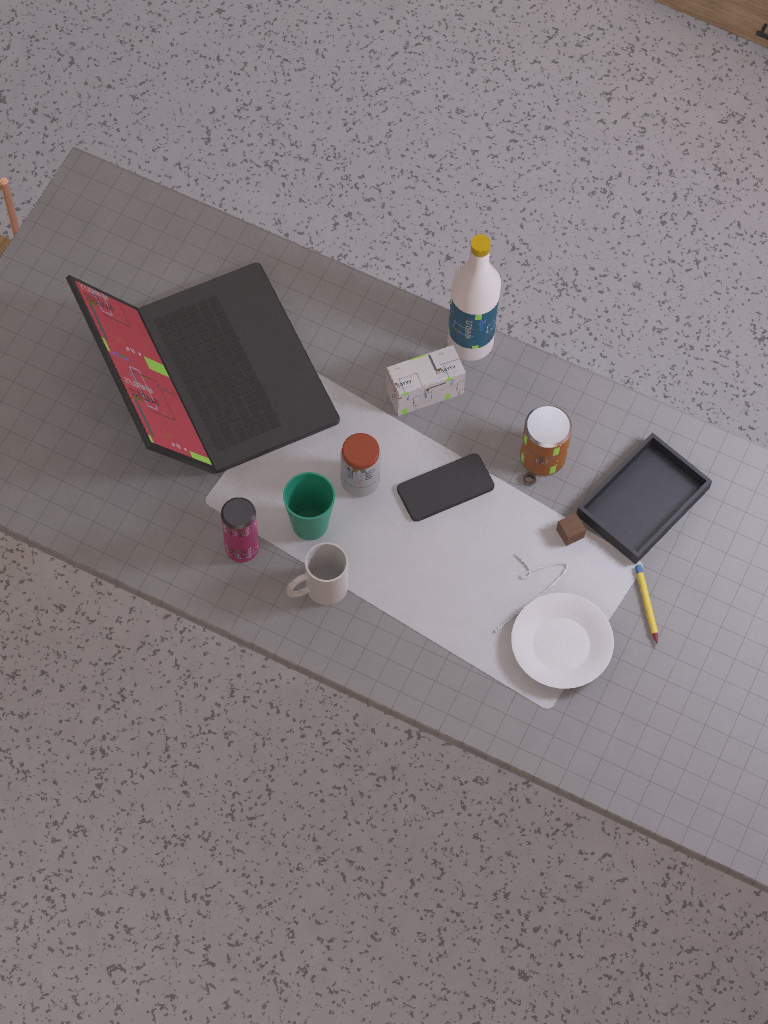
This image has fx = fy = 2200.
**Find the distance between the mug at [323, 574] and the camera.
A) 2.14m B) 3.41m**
B) 3.41m

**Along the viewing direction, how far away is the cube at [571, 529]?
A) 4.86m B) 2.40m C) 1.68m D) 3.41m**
D) 3.41m

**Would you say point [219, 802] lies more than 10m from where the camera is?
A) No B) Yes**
A) No

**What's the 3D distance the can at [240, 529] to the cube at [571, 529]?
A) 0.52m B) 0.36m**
A) 0.52m

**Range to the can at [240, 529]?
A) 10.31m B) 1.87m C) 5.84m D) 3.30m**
D) 3.30m

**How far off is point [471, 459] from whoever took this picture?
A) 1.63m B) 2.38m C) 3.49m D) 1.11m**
C) 3.49m

